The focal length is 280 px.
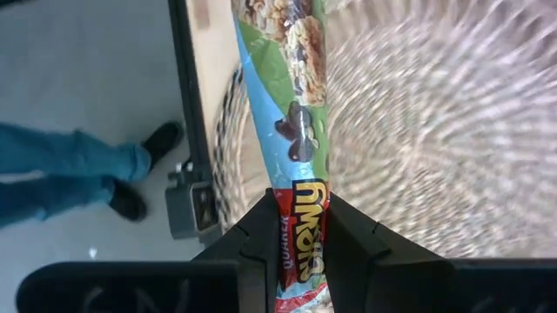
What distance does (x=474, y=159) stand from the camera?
0.815 feet

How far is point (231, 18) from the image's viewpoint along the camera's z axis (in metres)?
0.296

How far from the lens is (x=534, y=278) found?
3.5cm

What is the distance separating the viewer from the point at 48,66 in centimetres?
127.9

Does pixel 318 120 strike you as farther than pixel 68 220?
No

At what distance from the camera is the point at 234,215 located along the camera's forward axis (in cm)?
28.0

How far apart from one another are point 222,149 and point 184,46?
4.75 inches

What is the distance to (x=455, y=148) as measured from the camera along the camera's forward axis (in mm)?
252

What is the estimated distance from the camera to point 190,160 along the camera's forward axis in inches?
11.67

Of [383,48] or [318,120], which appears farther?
[383,48]

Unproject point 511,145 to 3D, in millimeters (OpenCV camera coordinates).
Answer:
(205, -7, 244)

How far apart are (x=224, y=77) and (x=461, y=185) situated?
0.810 ft

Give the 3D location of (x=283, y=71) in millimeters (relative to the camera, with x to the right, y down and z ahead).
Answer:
(2, -23, 80)

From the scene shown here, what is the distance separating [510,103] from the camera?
245mm

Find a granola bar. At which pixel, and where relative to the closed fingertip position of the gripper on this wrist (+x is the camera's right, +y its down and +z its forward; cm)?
(283, 103), offset (-0.9, -3.3, -2.8)

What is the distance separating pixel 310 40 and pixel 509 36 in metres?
0.267

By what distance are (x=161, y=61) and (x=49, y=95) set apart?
0.567 metres

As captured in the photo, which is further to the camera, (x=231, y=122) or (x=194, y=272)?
(x=231, y=122)
